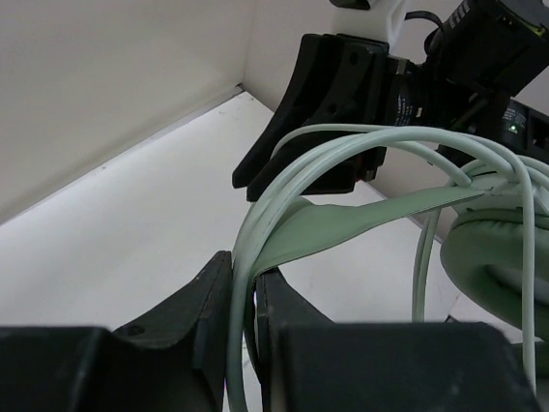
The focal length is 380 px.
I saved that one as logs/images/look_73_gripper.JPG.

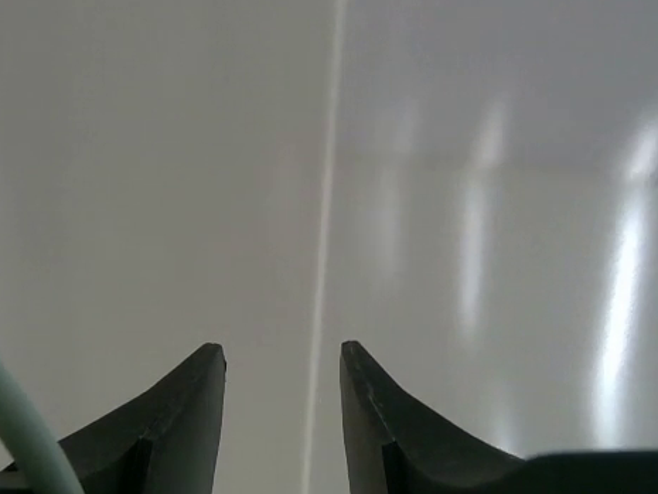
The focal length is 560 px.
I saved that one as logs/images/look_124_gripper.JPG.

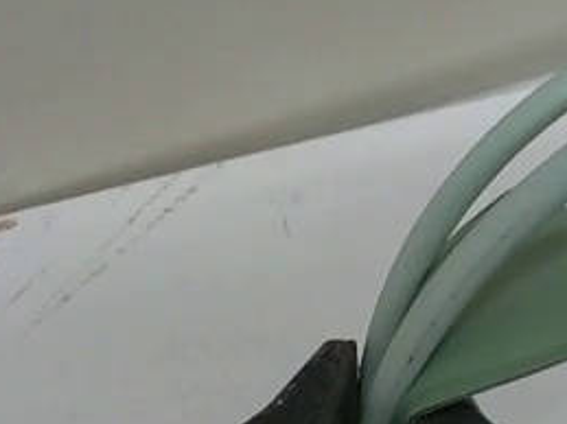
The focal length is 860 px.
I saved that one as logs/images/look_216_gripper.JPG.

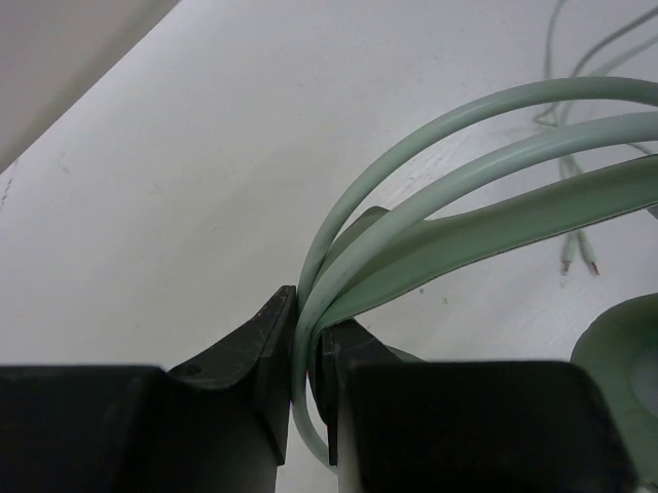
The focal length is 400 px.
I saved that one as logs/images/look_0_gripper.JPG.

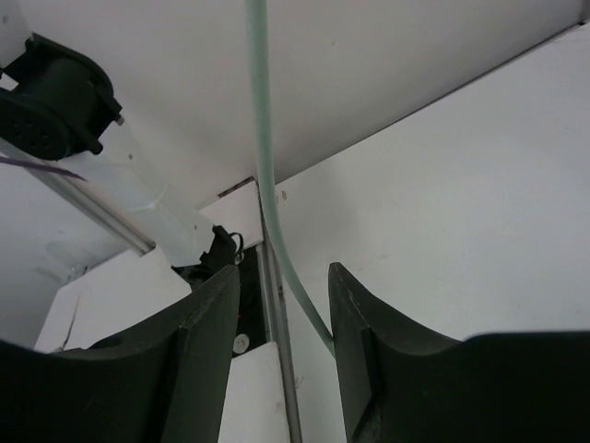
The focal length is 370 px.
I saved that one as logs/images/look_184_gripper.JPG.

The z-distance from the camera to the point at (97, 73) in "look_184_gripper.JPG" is 361 mm.
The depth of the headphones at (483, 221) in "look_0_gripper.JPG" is 107 mm.
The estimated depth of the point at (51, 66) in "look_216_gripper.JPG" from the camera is 574 mm.
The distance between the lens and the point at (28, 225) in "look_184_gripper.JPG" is 848 mm.
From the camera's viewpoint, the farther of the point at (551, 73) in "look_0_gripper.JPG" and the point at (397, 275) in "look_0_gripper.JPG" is the point at (551, 73) in "look_0_gripper.JPG".
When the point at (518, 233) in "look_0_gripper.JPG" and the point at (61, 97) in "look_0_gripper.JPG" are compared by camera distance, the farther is the point at (61, 97) in "look_0_gripper.JPG".
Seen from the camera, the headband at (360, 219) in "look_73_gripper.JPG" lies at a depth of 128 mm.
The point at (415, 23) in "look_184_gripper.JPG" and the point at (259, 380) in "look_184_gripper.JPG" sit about 655 mm from each other.
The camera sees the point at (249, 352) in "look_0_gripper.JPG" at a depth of 86 mm.
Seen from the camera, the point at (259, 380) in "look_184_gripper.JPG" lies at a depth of 481 mm.
